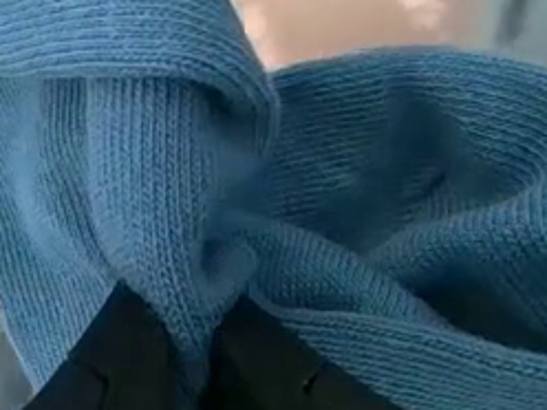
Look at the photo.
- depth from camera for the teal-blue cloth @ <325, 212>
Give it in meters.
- 0.127 m
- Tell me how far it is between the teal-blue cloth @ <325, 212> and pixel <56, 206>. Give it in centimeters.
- 4.8 cm
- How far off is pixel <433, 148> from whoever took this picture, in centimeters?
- 12.4 cm
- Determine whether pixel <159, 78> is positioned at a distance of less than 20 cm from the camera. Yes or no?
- yes
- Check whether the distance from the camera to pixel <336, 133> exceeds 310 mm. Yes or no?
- no
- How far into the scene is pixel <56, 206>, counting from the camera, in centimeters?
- 10.0 cm
